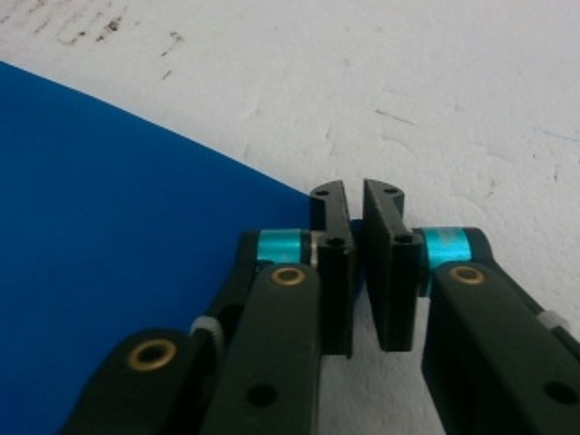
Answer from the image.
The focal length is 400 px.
I need to know which is nearer the camera, point x=385, y=406 or point x=193, y=78. Answer in a sentence. Point x=385, y=406 is closer.
Can you tell how far the cloth @ x=66, y=225 is from the camera, in mm? Tell me briefly. Roughly 112 mm.
Find the real distance, not the image one, between point x=8, y=153 and the cloth @ x=66, y=225. Answer in mm. Answer in a sentence. My estimate is 44 mm.
Checking: how far is point x=8, y=153 from my camera right now, in mm? Tell me briefly. 134 mm, roughly.
